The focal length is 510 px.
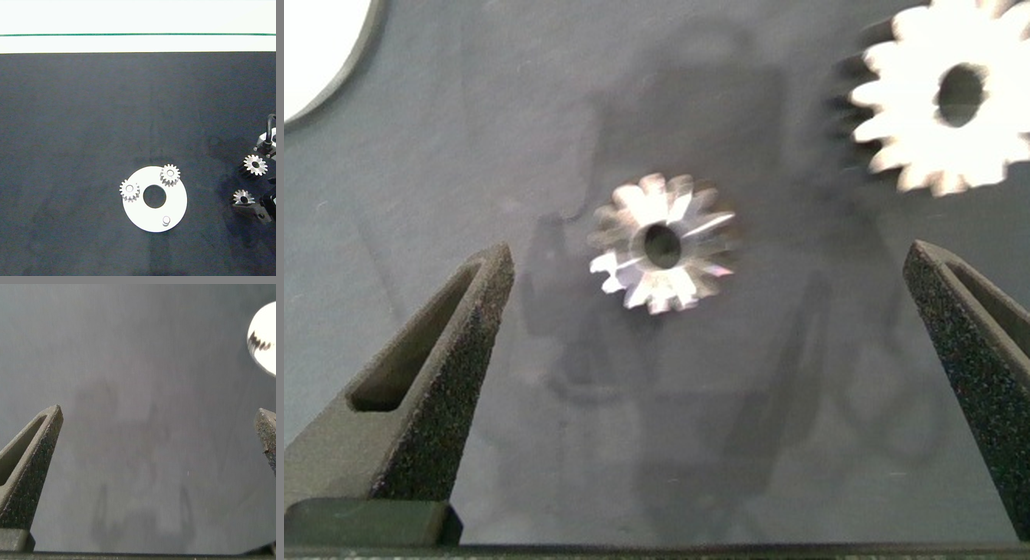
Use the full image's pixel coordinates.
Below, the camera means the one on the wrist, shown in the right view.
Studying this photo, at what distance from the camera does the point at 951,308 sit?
0.331 ft

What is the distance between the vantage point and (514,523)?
0.221m

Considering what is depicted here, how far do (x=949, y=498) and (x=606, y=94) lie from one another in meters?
0.201

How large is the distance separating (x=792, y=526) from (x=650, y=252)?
13.7 centimetres

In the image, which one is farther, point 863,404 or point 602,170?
point 863,404

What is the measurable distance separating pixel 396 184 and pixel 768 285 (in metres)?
0.133

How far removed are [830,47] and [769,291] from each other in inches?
3.12

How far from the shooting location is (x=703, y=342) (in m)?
0.185

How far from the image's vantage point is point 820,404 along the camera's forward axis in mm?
190

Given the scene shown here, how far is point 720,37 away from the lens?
15.1 centimetres

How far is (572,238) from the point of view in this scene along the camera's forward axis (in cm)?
17.5

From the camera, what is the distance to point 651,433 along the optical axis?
0.200 m

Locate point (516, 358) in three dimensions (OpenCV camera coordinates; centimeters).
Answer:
(-5.4, 3.0, 19.3)

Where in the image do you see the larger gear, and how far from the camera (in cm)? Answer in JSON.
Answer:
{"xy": [912, 97], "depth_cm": 12.5}

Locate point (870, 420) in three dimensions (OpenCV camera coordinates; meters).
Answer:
(0.081, 0.054, 0.190)

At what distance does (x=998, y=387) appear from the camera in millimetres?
86

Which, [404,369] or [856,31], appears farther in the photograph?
[856,31]

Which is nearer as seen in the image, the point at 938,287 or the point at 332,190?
the point at 938,287
